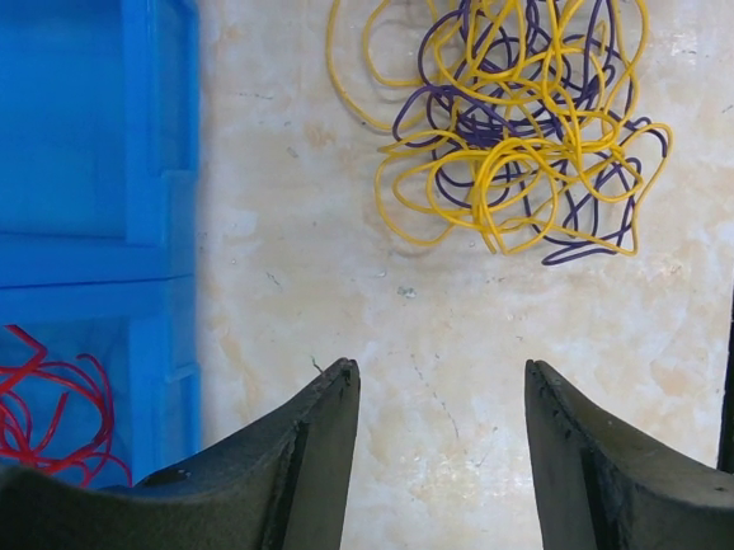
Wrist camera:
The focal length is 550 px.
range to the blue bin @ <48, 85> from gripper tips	24 centimeters
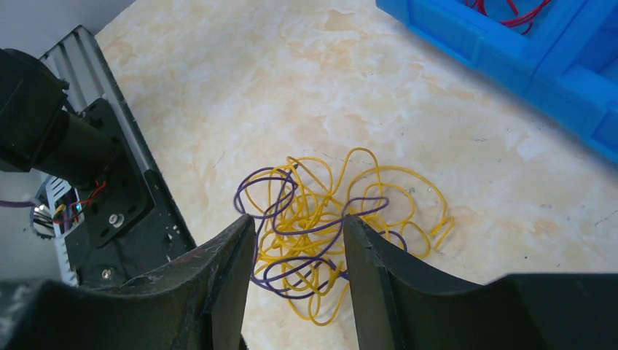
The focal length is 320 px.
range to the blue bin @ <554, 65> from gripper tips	17 centimeters
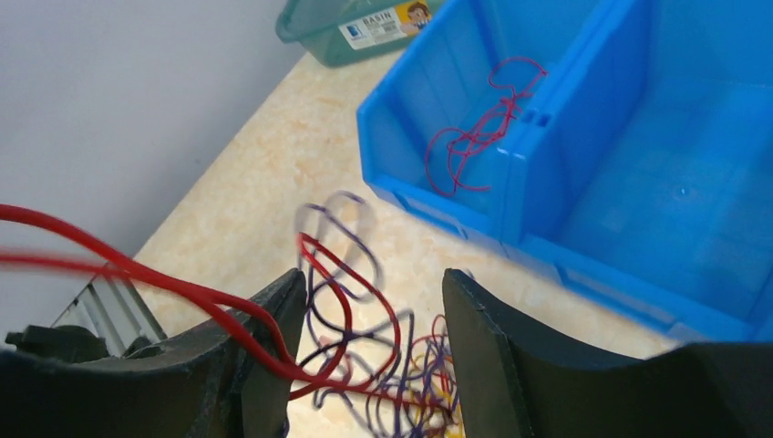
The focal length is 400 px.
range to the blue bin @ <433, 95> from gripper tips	28 centimeters
